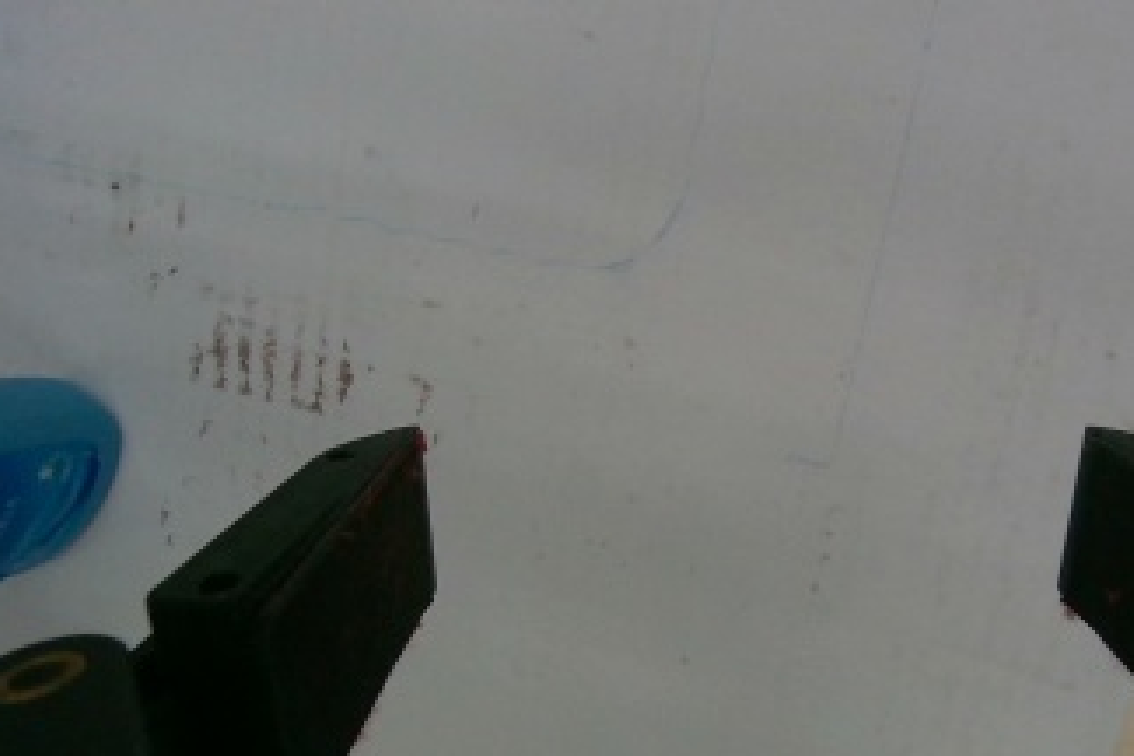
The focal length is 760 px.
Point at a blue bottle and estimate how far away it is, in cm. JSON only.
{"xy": [29, 439], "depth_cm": 27.8}
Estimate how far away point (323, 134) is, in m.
0.28
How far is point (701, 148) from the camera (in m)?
0.25
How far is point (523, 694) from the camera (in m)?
0.29
